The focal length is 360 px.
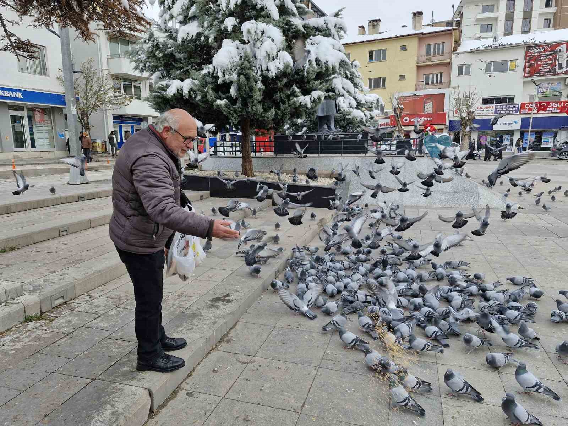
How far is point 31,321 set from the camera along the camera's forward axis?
3529mm

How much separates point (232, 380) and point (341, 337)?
3.59ft

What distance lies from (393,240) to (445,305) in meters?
2.56

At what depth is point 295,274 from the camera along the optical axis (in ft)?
18.1

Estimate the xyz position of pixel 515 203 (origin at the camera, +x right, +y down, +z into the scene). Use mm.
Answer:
(6958, -283, 10852)

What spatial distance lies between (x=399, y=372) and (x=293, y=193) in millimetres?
7345

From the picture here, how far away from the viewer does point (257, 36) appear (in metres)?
9.96

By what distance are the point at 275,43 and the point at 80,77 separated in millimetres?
22157

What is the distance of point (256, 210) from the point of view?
8961 millimetres

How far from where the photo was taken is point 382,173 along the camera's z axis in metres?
12.5

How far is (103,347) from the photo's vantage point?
10.3 feet

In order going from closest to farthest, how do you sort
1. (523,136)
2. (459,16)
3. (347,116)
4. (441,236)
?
(441,236) < (347,116) < (523,136) < (459,16)

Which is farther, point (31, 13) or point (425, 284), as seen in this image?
point (31, 13)

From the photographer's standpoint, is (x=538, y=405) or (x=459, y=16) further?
(x=459, y=16)

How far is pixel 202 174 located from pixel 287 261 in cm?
731

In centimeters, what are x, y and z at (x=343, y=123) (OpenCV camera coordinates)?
(322, -480, 1942)

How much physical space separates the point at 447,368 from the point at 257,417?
5.82 ft

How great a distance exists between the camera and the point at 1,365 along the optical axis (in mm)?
2840

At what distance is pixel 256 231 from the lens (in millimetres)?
6031

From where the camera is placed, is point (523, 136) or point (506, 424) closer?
point (506, 424)

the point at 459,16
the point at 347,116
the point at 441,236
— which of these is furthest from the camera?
the point at 459,16

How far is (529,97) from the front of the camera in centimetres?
3900

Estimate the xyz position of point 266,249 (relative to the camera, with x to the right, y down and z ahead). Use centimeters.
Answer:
(-27, 56, 555)
